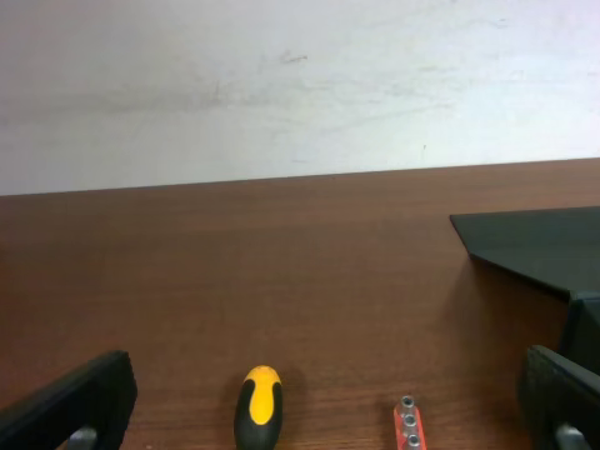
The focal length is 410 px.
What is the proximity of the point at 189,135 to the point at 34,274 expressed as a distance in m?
0.263

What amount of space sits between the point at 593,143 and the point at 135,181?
69.8 centimetres

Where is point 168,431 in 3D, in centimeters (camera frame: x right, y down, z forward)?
(-8.7, 13.7, 27.3)

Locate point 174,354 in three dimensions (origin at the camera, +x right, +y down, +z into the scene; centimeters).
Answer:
(-10.1, 10.4, 33.3)

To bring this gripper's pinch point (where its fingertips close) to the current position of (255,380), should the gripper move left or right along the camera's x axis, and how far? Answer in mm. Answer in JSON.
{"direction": "left", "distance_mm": 34}

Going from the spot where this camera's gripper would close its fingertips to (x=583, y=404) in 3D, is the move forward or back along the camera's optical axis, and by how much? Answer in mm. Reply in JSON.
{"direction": "back", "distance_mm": 26}

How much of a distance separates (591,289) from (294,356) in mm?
211

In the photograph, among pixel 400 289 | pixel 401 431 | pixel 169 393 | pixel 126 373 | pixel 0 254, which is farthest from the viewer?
pixel 0 254

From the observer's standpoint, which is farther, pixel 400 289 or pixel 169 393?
pixel 400 289

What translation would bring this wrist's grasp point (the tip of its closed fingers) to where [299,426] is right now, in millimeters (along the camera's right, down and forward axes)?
(-6, 99, 172)

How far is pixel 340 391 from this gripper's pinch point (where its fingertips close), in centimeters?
21.0

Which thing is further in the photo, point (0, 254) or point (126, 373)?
point (0, 254)

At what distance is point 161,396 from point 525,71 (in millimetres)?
583

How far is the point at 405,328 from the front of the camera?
1.090 feet

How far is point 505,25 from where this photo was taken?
511 mm

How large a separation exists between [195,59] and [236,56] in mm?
54

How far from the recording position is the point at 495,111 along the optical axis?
56.6 centimetres

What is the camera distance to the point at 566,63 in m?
0.530

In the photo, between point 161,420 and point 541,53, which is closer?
point 161,420

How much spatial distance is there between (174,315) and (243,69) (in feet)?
1.118

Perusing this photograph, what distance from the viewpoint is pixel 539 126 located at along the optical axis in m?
0.574

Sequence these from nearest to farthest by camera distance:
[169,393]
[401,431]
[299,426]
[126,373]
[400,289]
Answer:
[126,373]
[401,431]
[299,426]
[169,393]
[400,289]

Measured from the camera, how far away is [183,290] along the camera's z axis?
15.92 inches

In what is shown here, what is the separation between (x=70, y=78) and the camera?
0.560m

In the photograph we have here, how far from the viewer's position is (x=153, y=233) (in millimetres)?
509

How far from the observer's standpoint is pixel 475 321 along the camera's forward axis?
0.330 meters

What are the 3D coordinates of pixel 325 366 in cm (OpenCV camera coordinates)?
(2.0, 10.7, 30.6)
